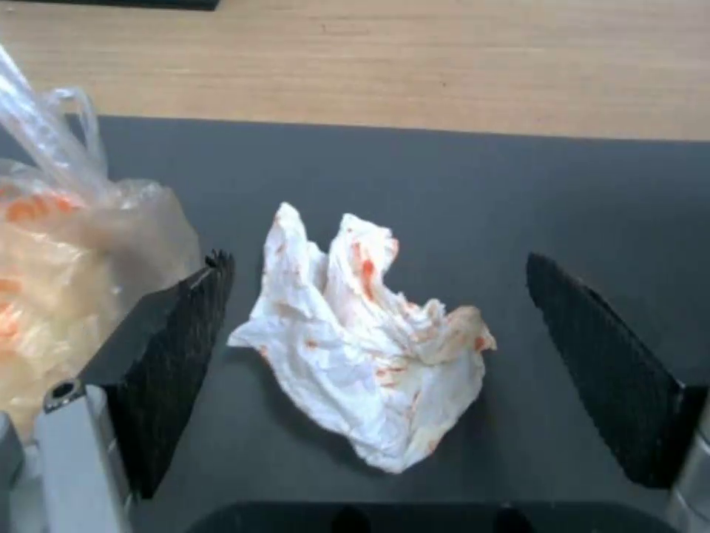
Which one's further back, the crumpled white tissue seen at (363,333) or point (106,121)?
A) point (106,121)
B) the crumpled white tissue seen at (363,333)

A) point (106,121)

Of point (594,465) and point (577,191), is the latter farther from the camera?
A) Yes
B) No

A) Yes

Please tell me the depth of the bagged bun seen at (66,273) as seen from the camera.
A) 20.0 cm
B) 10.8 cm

B) 10.8 cm

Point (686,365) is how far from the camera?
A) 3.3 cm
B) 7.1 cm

B) 7.1 cm

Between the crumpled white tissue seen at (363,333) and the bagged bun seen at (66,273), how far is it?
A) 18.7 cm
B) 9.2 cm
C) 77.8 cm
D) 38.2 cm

B) 9.2 cm

